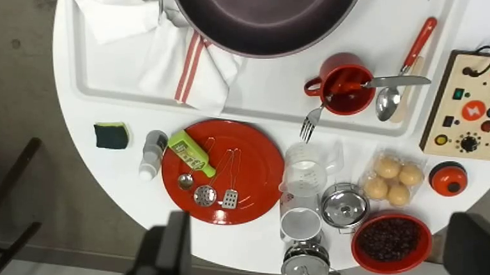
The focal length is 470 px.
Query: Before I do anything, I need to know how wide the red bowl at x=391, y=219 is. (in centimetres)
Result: 15.9 cm
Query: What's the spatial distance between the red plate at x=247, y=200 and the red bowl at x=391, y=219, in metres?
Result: 0.291 m
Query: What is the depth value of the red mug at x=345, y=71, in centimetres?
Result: 78.1 cm
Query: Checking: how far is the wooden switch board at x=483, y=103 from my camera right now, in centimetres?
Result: 81.9 cm
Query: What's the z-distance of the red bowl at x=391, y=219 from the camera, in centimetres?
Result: 93.5 cm
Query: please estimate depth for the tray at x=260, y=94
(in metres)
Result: 0.879 m
